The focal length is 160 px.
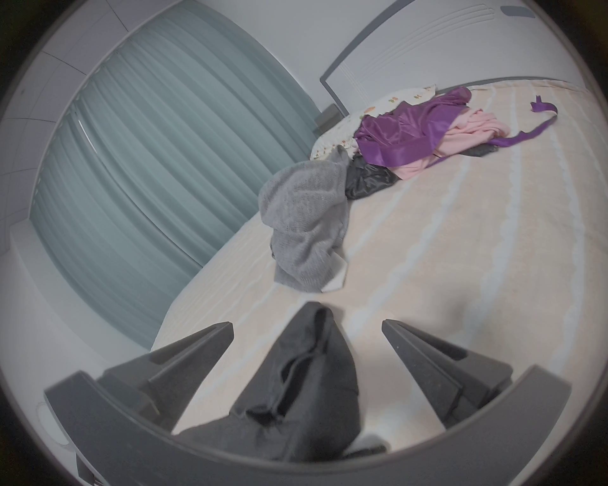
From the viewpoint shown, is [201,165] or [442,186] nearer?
[442,186]

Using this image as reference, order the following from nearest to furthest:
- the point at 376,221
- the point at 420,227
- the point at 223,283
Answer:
the point at 420,227
the point at 376,221
the point at 223,283

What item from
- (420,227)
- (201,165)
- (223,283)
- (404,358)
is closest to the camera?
(404,358)

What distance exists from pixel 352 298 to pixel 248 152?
52.91 inches

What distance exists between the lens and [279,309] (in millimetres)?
213

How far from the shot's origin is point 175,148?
951mm

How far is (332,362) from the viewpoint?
0.109 meters

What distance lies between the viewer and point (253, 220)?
919 mm

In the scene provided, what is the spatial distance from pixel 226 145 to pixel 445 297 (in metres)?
1.446

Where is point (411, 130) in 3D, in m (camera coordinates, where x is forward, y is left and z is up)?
(0.193, -0.167, 0.175)

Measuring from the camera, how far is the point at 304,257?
0.175 m

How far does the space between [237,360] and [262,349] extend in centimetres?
5.4

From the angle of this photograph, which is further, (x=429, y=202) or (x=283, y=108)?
(x=283, y=108)

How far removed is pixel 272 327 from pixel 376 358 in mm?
136

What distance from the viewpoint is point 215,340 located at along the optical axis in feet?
0.234

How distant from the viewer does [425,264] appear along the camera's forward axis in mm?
128

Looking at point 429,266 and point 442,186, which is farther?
point 442,186

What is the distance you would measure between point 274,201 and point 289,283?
129 mm

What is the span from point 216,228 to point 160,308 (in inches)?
43.32

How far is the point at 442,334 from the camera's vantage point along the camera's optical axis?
8.2 centimetres

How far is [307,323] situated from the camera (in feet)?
0.451

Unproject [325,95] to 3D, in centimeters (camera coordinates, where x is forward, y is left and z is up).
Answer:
(99.3, -16.8, 113.9)

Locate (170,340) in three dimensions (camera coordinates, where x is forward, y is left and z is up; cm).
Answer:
(45.4, 50.1, -36.5)
